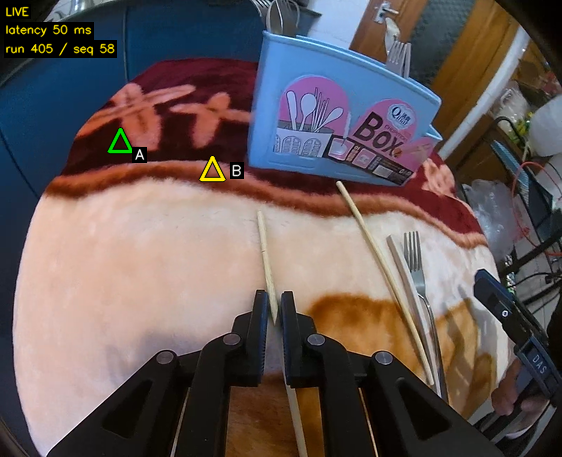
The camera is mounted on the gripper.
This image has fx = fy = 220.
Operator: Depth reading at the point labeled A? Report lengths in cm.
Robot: 15.7 cm
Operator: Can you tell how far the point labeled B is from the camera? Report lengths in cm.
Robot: 15.8 cm
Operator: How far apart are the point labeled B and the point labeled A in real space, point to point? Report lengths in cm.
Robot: 11.2 cm
